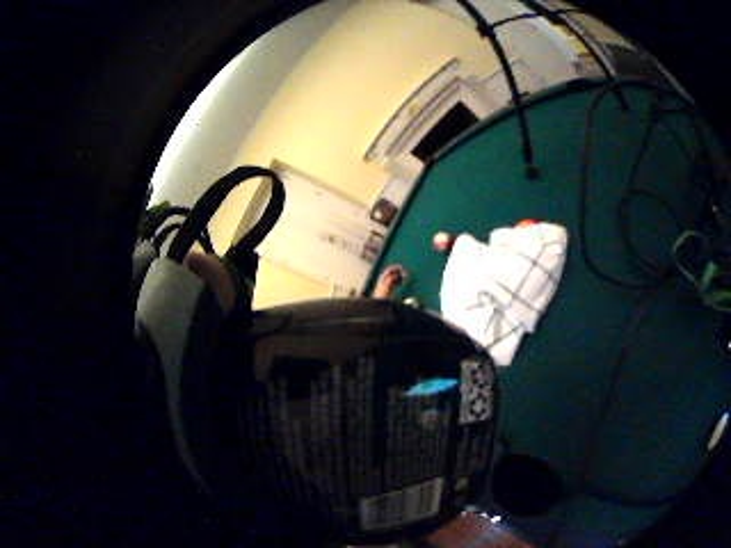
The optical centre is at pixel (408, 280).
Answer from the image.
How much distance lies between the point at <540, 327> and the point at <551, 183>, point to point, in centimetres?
28.5 centimeters
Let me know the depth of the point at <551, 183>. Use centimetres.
25.0 centimeters
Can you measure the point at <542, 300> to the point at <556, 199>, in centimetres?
20.3 centimeters
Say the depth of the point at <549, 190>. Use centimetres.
25.4 centimeters
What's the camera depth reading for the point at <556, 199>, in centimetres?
23.8 centimeters
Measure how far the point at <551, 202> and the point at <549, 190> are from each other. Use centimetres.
3.1 centimeters
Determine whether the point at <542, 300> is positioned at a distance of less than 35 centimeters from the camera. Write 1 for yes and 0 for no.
1
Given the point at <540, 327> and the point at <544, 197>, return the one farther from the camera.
The point at <544, 197>
